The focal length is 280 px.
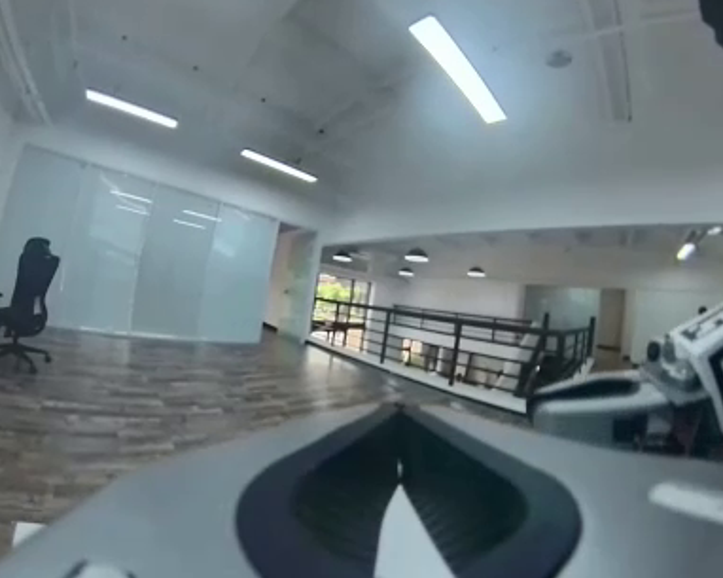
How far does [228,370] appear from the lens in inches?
123.97

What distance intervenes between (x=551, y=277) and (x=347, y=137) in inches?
174.27

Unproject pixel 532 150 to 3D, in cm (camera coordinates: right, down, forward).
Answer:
(202.3, -164.5, 281.5)

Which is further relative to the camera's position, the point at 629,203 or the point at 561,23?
the point at 629,203

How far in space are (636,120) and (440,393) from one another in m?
3.91

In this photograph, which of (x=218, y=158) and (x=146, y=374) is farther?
(x=218, y=158)

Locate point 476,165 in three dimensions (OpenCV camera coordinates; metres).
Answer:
(1.504, -1.636, 3.393)

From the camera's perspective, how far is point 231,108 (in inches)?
138.44

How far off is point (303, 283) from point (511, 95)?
14.718 feet

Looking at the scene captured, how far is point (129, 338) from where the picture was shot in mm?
3400

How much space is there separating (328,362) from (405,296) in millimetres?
2183

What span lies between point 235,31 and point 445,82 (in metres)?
2.40

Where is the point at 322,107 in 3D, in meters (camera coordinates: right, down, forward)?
(-0.580, -2.497, 3.515)

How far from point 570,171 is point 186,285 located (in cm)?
529.9

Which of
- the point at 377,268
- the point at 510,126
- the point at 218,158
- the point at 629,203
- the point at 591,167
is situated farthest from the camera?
the point at 377,268

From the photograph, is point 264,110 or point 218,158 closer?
point 264,110

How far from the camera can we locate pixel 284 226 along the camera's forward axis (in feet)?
17.52

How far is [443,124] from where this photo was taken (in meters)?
3.32

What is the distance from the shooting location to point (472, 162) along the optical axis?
343.0cm

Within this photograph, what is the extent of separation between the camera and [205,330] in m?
4.23

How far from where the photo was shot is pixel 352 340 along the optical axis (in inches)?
207.25

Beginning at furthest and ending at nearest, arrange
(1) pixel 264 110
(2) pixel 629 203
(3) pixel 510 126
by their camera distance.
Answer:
1. (1) pixel 264 110
2. (3) pixel 510 126
3. (2) pixel 629 203

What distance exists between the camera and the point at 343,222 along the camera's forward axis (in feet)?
17.37
